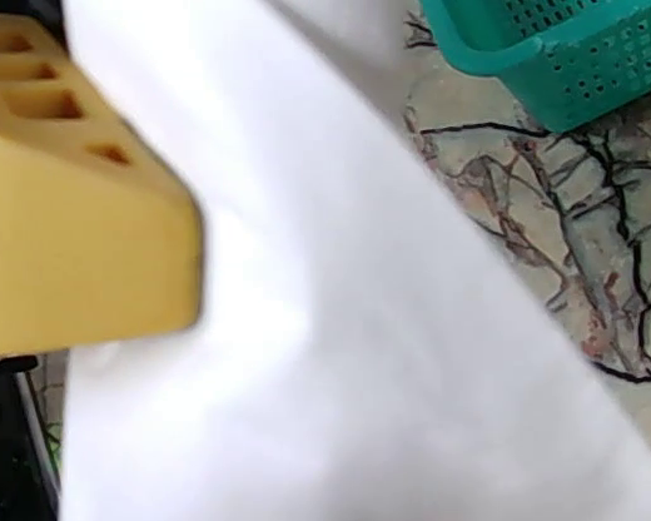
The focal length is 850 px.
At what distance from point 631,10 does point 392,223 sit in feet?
1.089

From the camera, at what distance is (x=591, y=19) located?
37.1 centimetres

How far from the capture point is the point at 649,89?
1.487 feet

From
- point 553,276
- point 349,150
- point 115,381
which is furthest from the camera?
point 553,276

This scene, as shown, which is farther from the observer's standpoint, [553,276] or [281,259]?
[553,276]

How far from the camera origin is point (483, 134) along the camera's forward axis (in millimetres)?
507

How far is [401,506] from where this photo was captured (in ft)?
0.298

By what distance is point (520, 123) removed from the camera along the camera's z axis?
498 mm

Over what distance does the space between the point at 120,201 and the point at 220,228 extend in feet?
0.038

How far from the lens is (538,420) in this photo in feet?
0.288

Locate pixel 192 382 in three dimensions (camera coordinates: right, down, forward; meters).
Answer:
(-0.015, 0.014, 0.093)

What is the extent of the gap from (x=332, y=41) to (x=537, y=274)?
0.378 metres

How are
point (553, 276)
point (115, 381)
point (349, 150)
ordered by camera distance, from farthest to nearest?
point (553, 276)
point (115, 381)
point (349, 150)

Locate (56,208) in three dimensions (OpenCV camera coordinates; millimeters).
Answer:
(-30, -6, 92)

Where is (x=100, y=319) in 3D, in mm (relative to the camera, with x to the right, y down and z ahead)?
(-26, 7, 95)

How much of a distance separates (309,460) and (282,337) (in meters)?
0.014

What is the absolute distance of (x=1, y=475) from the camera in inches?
19.84

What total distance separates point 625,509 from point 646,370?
317 mm

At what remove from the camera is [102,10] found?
0.092 m

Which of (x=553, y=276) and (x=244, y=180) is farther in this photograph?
(x=553, y=276)

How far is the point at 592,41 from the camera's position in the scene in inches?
14.79
